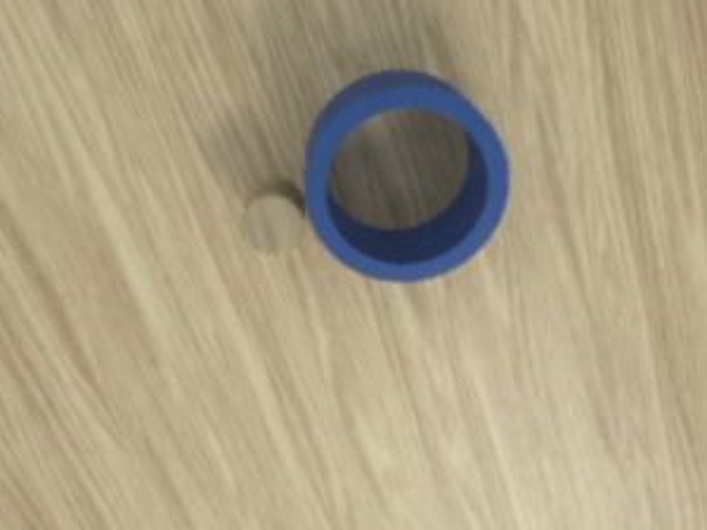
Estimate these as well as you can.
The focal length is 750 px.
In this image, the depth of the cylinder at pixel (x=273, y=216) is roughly 37 centimetres.
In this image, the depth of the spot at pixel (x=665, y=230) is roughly 42 centimetres.
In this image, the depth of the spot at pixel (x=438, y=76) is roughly 38 centimetres.
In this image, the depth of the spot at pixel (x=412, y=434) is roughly 46 centimetres.
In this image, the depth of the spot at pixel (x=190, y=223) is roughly 40 centimetres.
